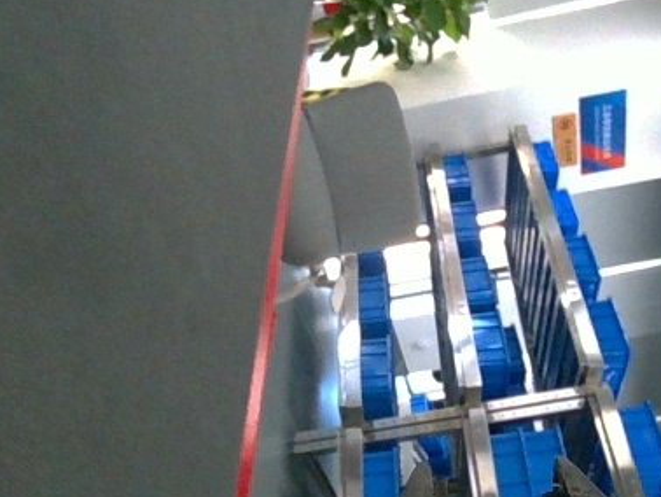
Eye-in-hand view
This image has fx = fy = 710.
Seen from the camera, of point (135,90) and point (301,34) the further one is point (301,34).
The photo places point (224,452) at a depth of 18.9 inches.
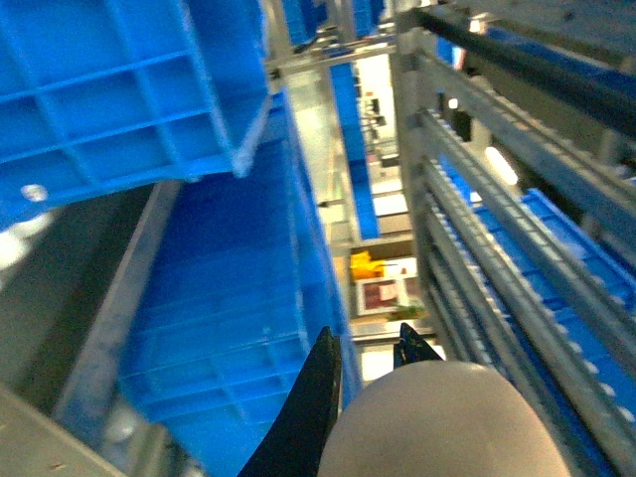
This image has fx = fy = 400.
Seen from the camera, of point (458,376) and point (408,49) the further one is point (408,49).
The photo places the rounded beige handle @ (447,422) at a depth of 2.7 inches.
